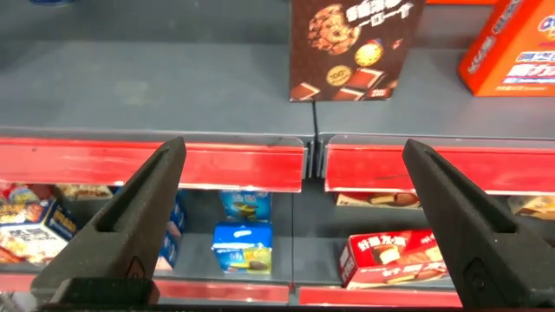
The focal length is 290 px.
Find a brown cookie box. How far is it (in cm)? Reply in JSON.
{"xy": [350, 48], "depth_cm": 21.1}
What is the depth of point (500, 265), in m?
0.071
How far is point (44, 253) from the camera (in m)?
0.524
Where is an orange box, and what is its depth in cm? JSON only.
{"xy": [512, 48], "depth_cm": 21.5}
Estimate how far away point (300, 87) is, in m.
0.239
